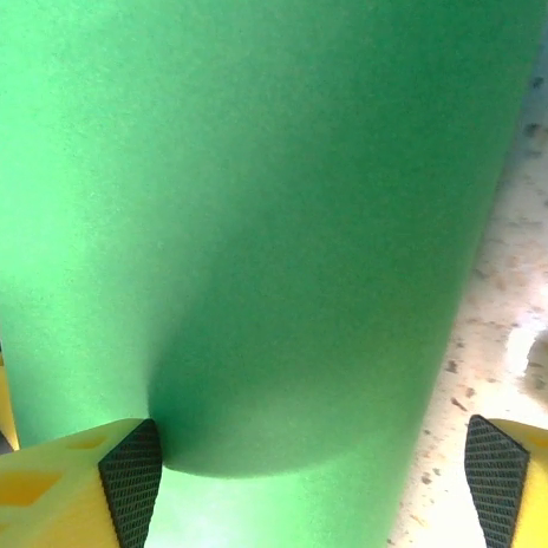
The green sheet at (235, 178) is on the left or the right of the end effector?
left
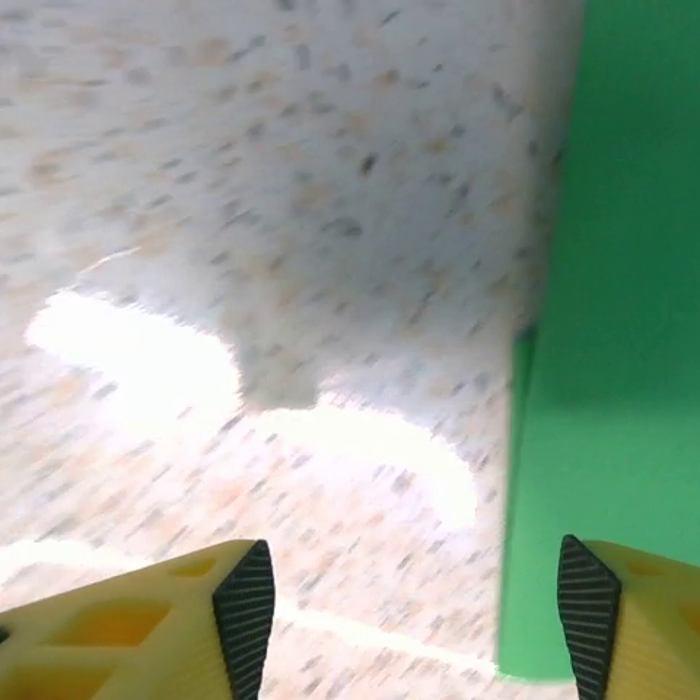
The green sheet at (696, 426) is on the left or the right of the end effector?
right
